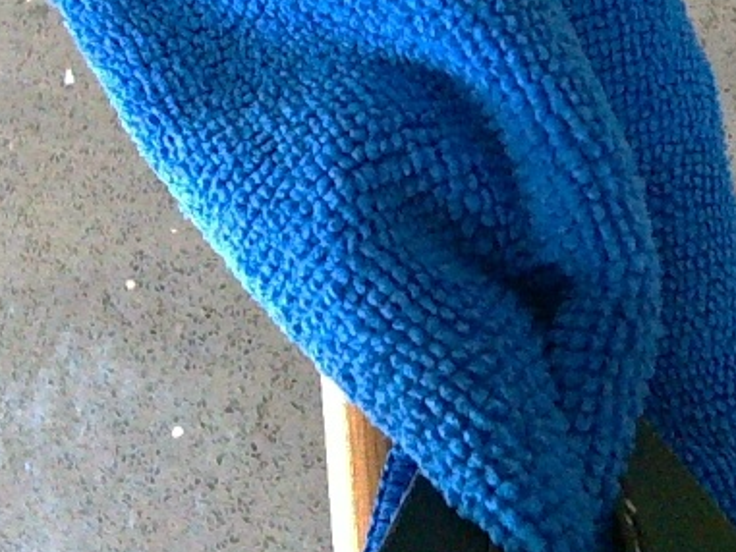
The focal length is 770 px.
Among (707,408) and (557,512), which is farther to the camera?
(707,408)

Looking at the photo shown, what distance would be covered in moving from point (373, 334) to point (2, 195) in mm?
346

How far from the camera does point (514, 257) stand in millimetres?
78

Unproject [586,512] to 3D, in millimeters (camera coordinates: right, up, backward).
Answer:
(19, -21, -68)

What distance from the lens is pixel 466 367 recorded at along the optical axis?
0.070 metres

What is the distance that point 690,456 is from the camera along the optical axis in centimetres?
8.8

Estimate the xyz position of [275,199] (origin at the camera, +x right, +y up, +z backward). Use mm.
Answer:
(-9, 8, -80)

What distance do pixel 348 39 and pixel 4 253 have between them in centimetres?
32.7

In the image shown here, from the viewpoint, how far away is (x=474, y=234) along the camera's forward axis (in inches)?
3.05

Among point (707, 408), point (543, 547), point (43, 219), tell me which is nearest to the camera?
point (543, 547)

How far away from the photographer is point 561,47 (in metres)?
0.076

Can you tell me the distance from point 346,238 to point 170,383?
0.253 meters

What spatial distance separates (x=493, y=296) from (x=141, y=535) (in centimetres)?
27.8

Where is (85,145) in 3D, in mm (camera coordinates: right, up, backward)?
(-121, 57, -346)

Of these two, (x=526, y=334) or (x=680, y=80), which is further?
(x=680, y=80)

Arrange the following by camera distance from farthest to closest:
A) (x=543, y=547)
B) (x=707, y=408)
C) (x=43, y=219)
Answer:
(x=43, y=219)
(x=707, y=408)
(x=543, y=547)

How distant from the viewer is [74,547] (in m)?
0.334

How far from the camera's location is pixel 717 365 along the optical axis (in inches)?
3.61

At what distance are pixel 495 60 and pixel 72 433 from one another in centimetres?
30.7

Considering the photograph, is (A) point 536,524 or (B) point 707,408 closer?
(A) point 536,524

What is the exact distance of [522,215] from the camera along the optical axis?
0.255ft

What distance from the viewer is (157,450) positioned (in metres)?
0.315

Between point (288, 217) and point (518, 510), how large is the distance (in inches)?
1.40
